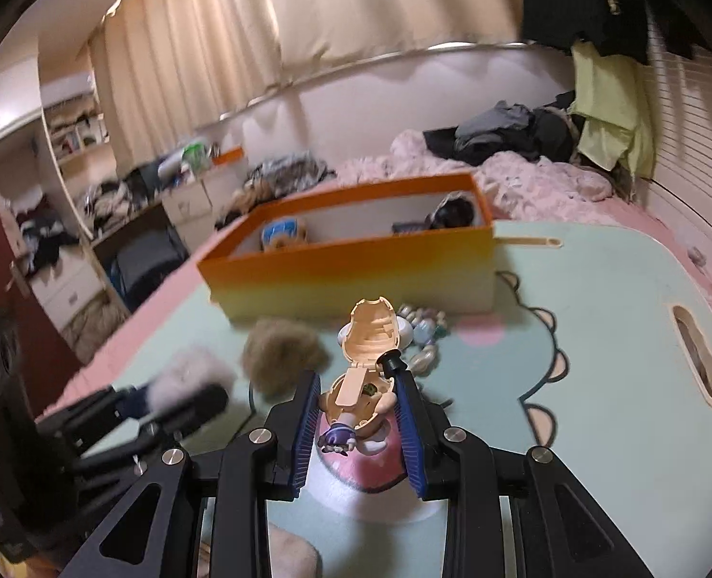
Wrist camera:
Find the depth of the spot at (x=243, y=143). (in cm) 150.1
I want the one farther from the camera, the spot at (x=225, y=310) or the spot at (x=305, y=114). spot at (x=305, y=114)
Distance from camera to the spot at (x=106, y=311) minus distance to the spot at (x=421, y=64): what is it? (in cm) 35.5
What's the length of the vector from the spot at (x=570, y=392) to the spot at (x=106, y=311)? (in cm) 214.8
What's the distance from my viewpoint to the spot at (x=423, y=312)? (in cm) 19.1
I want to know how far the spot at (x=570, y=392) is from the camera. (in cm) 12.5
